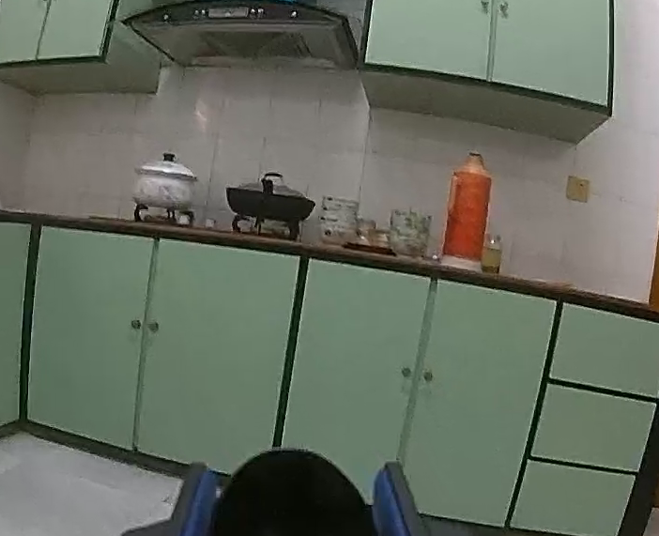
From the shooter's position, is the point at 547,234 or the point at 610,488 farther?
the point at 547,234

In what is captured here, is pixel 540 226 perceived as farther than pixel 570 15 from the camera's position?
Yes

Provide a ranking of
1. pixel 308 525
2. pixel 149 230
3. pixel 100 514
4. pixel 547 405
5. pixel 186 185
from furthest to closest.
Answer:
pixel 186 185 → pixel 149 230 → pixel 547 405 → pixel 100 514 → pixel 308 525

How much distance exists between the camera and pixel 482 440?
157.1cm

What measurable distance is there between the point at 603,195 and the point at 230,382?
5.033ft

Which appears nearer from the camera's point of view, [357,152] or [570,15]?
[570,15]

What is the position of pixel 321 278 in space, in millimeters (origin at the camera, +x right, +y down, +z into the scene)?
(-22, 29, 1645)

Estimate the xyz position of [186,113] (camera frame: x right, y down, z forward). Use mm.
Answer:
(-582, -654, 2300)

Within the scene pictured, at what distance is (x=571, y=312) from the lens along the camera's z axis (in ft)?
5.019

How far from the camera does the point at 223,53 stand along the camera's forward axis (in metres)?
2.154

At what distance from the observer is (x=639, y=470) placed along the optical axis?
4.897ft

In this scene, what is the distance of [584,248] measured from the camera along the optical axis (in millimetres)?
2059

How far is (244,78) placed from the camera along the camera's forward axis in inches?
89.12

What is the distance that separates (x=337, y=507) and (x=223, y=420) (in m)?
1.677

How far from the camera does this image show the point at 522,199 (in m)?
2.097

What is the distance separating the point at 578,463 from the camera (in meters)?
1.526

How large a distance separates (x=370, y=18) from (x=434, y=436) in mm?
1290

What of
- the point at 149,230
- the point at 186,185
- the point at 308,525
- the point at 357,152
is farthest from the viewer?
the point at 357,152

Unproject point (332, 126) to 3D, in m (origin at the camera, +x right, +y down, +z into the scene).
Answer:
(0.016, -0.551, 2.204)

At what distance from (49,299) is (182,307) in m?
0.508

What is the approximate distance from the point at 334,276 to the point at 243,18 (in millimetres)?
916

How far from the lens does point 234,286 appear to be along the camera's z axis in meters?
1.688

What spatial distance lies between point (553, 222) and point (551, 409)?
2.673 feet
